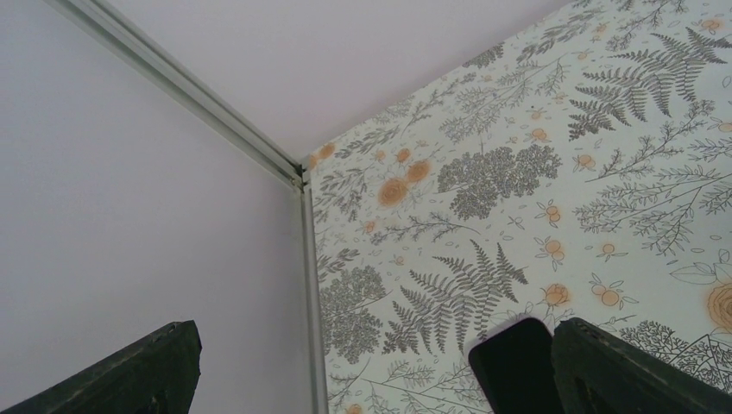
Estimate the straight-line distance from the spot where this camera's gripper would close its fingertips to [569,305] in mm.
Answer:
274

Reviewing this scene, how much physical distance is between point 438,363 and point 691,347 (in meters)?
0.19

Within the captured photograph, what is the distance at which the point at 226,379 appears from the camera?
36.1cm

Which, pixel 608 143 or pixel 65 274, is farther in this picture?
pixel 608 143

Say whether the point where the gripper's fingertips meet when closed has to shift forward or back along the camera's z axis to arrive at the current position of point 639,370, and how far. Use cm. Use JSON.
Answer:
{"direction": "back", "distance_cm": 3.1}

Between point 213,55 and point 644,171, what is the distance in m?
0.49

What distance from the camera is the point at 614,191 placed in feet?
1.09

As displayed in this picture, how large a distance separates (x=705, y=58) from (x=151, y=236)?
54.8cm

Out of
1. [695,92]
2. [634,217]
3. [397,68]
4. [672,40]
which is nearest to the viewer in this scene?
[634,217]

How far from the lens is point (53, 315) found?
0.26m

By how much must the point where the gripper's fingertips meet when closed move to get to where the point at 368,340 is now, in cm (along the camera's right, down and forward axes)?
(-0.1, 10.5, 29.3)

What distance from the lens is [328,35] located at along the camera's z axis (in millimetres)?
468

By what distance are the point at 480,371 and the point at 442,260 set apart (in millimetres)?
114

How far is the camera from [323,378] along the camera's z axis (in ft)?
1.33

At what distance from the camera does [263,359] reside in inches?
16.23

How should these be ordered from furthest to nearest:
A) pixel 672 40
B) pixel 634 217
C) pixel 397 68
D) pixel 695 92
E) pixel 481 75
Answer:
pixel 397 68
pixel 481 75
pixel 672 40
pixel 695 92
pixel 634 217

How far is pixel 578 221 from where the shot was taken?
0.34 m

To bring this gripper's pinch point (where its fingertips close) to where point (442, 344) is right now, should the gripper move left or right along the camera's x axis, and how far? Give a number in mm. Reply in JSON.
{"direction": "right", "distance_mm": 68}

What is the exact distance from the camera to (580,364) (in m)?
0.08

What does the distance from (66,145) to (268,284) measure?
0.836 feet

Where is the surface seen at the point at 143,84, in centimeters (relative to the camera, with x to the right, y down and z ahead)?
(-26.1, -14.2, 43.1)

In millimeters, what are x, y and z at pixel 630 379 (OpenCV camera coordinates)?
(47, 31, 66)

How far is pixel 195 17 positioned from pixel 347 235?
311mm

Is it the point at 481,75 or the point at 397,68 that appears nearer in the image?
the point at 481,75

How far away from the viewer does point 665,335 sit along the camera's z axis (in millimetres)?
266

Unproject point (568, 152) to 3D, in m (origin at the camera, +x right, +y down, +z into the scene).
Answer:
(0.201, -0.054, 0.372)

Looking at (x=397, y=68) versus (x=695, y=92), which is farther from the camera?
(x=397, y=68)
